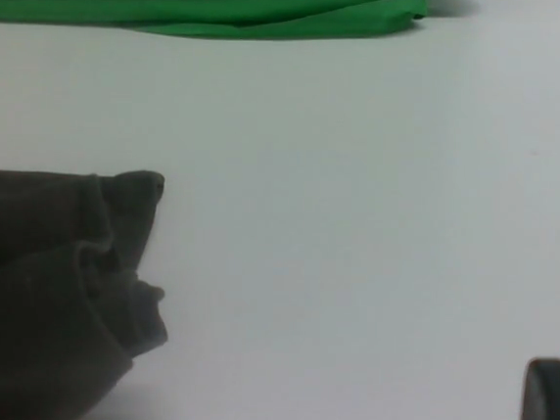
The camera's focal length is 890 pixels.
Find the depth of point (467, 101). 544 mm
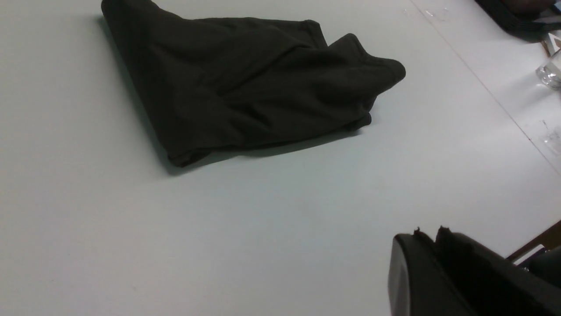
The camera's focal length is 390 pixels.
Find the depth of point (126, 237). 366 mm
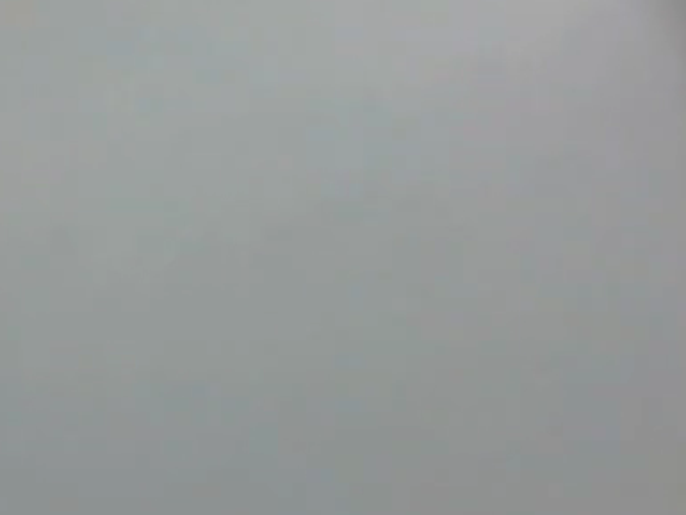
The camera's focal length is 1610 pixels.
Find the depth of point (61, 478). 293 mm
